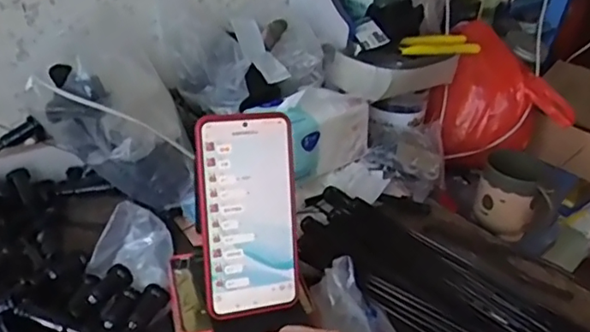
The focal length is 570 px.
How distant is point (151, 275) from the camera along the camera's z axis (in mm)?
549

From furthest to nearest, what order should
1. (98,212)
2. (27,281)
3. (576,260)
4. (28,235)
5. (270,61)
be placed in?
1. (576,260)
2. (270,61)
3. (98,212)
4. (28,235)
5. (27,281)

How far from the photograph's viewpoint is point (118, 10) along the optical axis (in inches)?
27.49

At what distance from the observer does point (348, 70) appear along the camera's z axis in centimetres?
79.1

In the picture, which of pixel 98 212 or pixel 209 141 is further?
pixel 98 212

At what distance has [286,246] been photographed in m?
0.479

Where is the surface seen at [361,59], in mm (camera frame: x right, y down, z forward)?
(93, -148, 789)

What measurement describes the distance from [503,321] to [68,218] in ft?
1.590

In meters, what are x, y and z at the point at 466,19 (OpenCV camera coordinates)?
(0.302, -0.259, 1.001)

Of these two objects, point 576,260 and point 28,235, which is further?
point 576,260

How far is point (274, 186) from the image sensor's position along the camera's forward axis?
469 millimetres

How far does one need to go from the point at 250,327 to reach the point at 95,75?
12.02 inches

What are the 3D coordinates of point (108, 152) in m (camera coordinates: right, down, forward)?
(-0.189, -0.013, 0.579)

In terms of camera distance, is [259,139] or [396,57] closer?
[259,139]

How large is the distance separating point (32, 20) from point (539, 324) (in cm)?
61.7

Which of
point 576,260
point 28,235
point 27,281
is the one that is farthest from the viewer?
point 576,260

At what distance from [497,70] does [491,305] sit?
1.468 feet

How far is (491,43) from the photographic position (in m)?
0.930

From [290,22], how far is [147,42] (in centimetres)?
19.3

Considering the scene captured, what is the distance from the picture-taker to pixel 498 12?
125.1 centimetres

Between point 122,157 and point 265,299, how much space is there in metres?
0.222

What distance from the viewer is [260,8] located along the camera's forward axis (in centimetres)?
82.5

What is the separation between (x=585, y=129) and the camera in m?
0.945
